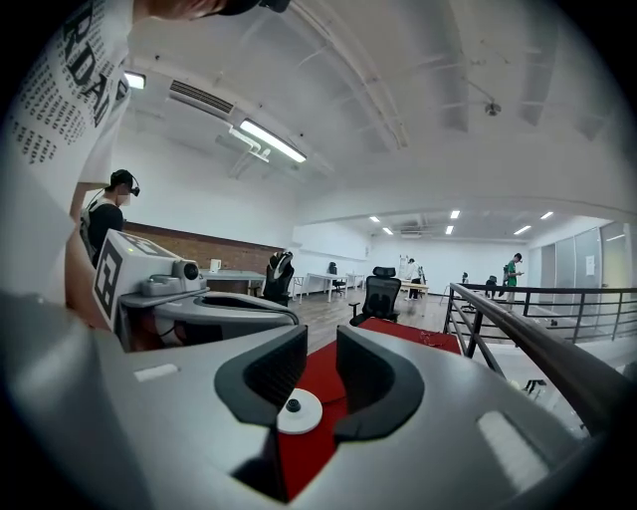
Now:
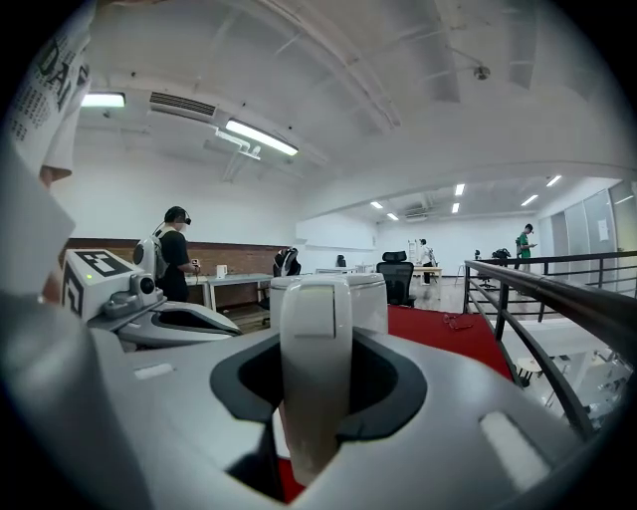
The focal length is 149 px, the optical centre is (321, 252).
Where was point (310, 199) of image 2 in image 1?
[310, 205]
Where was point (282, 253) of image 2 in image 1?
[277, 255]
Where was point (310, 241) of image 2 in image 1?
[304, 246]
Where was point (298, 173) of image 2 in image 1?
[302, 179]
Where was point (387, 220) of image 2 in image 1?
[382, 234]
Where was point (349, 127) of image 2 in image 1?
[358, 142]
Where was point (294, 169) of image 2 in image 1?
[299, 175]
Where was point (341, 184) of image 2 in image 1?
[343, 196]
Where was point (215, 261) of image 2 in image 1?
[209, 254]
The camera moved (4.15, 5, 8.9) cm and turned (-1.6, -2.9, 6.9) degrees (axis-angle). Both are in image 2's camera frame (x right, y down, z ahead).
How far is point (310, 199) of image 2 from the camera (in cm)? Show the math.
In image 1: (310, 205)
Lens distortion: small
Without the rotation = (310, 205) rotated by (1.6, 2.9, -6.9) degrees = (312, 202)
Disparity in y = 202 - 199 = 3 px, too small to triangulate
Depth by eye ≈ 345.0 cm
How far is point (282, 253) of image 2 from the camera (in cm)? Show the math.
In image 1: (277, 255)
Lens distortion: small
Without the rotation = (277, 255) rotated by (1.6, 2.9, -6.9) degrees = (286, 256)
Disparity in x = 286 - 282 = 4 px, too small to triangulate
Depth by eye ≈ 238.7 cm
